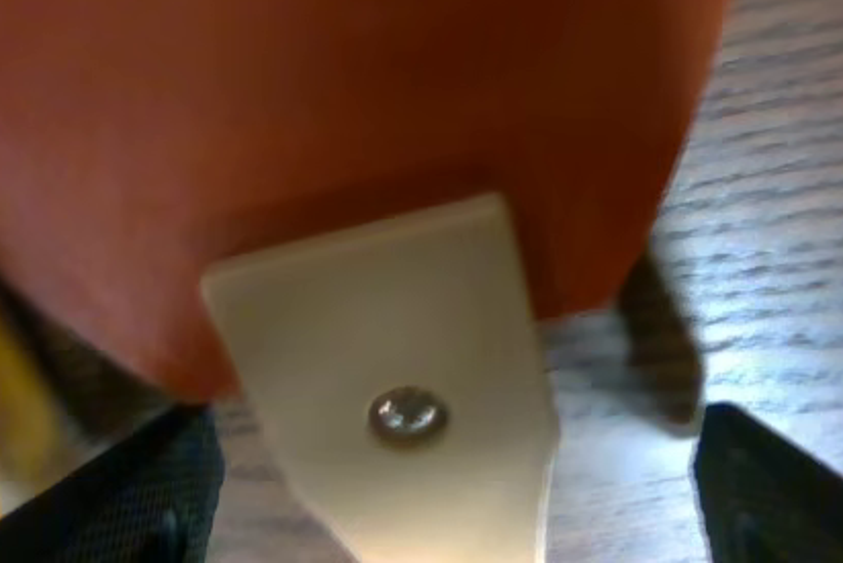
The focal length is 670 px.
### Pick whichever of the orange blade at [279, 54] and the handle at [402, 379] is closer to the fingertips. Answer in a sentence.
Checking the orange blade at [279, 54] against the handle at [402, 379], the one nearer my gripper is the handle.

